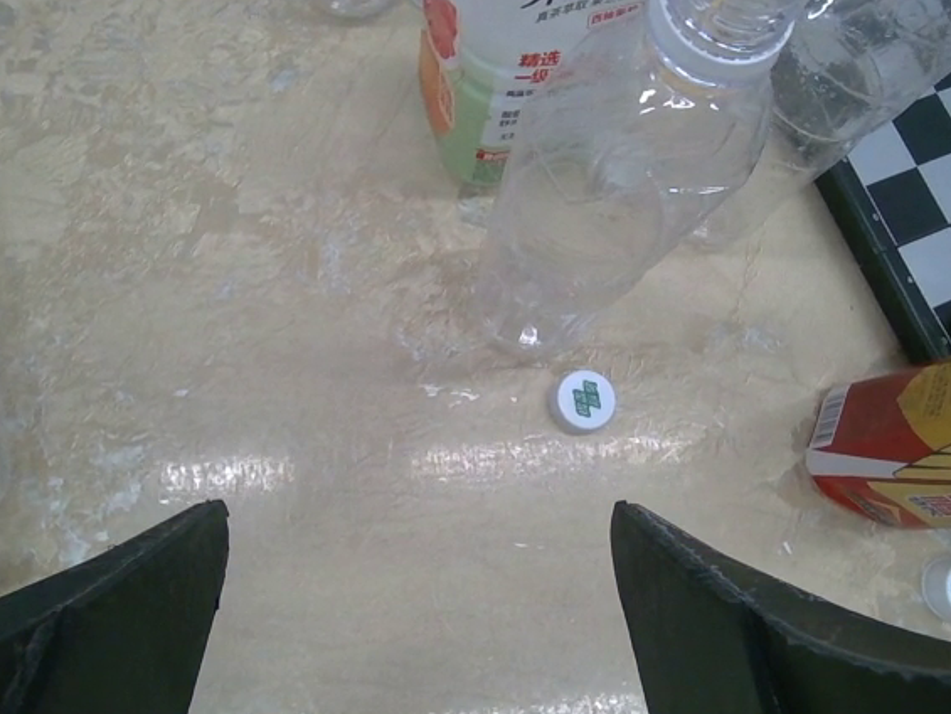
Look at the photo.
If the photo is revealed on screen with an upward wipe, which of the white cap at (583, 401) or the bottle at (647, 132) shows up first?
The white cap

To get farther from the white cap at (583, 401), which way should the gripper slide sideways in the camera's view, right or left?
Left

